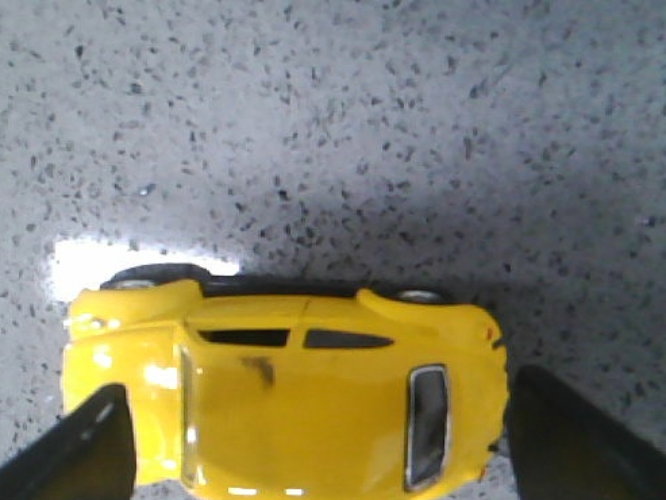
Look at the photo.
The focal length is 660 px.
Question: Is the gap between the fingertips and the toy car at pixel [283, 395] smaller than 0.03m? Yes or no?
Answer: Yes.

